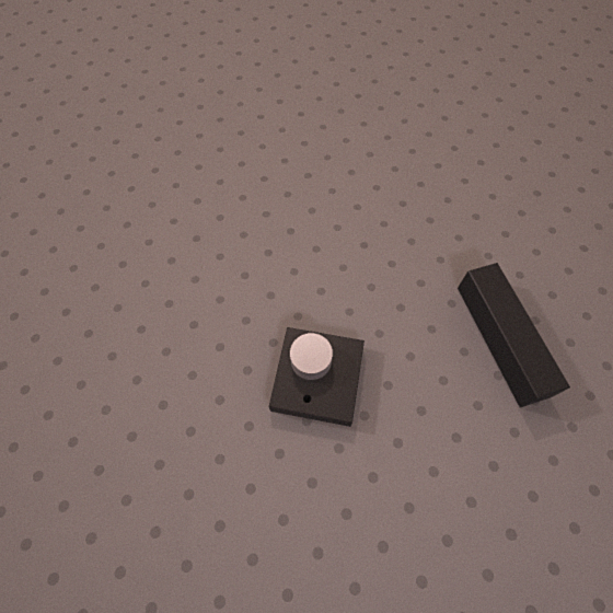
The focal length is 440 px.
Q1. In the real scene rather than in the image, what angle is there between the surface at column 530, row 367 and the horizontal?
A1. approximately 1 deg

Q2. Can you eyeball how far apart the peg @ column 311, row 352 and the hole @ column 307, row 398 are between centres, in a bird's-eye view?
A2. approximately 3 cm

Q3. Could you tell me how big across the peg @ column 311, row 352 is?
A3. approximately 3 cm

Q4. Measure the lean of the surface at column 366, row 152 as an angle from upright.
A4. approximately 90 deg

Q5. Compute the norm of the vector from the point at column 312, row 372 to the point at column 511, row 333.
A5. approximately 14 cm

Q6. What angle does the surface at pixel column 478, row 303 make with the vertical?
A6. approximately 1 deg

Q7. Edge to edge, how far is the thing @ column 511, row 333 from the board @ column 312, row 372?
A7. approximately 9 cm

